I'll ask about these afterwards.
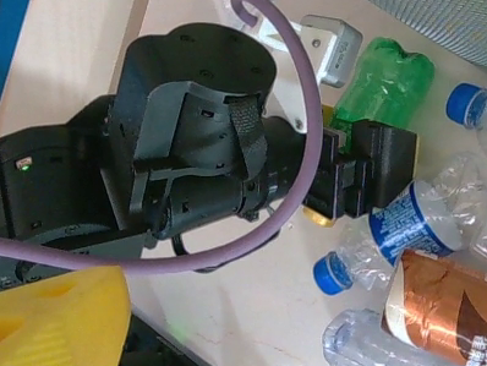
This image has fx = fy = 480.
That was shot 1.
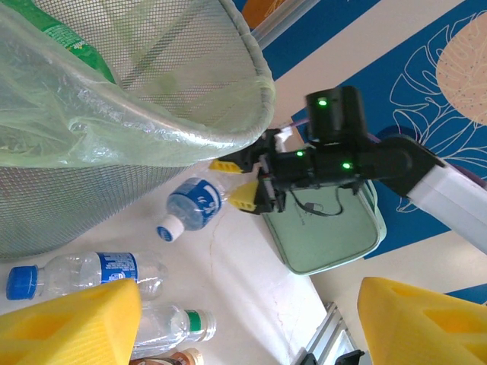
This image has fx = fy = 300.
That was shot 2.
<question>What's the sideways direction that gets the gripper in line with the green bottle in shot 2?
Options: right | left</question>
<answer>left</answer>
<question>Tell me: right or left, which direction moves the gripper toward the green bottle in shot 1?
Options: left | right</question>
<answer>right</answer>
